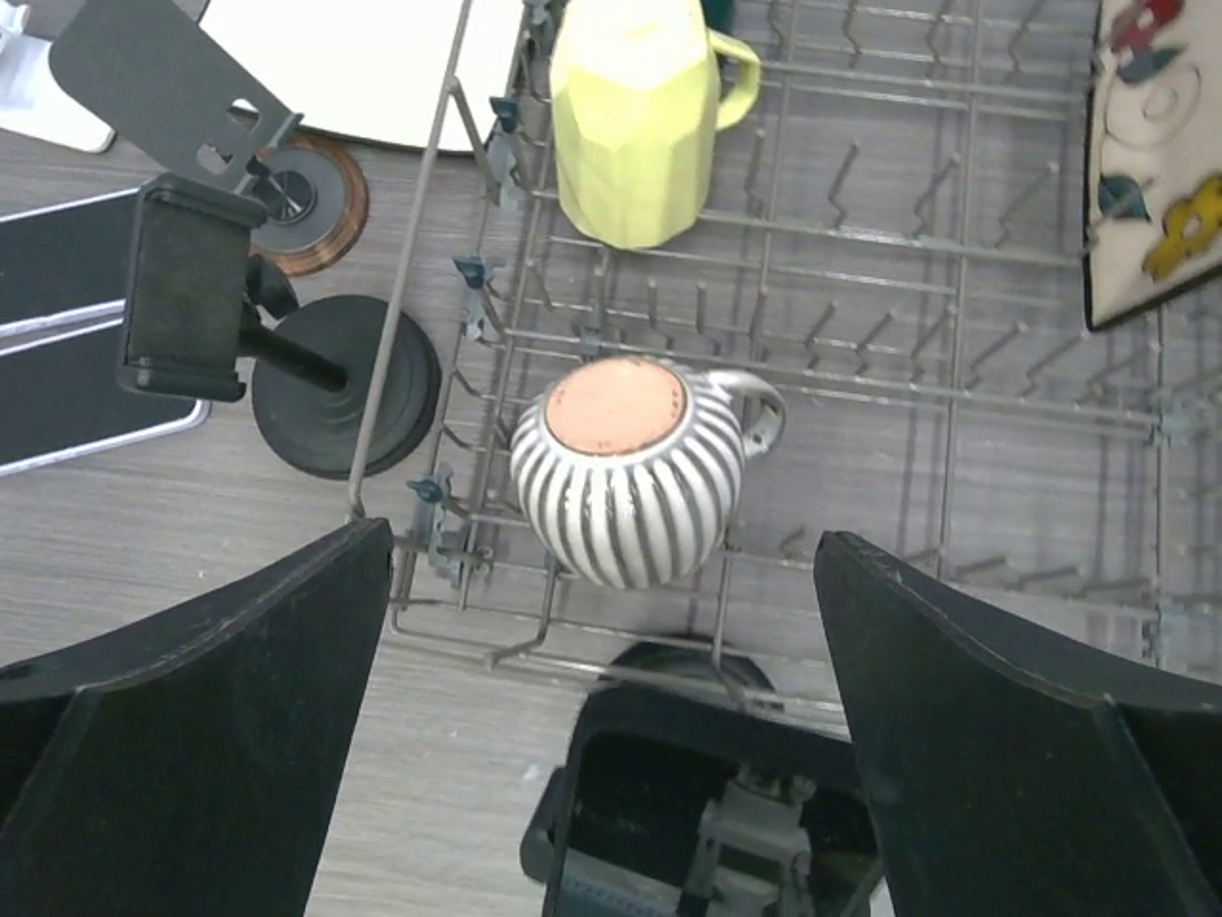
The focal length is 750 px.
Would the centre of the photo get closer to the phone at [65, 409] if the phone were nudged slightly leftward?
No.
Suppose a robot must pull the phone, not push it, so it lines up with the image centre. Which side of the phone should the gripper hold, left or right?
Right.
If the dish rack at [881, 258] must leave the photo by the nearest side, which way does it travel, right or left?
Right.
